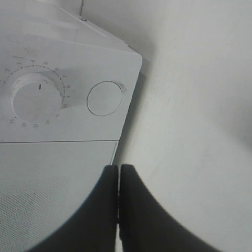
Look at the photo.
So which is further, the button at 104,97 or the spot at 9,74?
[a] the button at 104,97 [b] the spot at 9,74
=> a
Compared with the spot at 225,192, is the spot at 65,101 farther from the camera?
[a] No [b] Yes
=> b
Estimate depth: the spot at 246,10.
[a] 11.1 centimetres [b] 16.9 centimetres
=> b
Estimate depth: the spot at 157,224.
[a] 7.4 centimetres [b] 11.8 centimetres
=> a
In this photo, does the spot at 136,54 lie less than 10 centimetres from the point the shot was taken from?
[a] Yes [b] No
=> b
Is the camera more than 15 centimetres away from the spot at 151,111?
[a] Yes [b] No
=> a
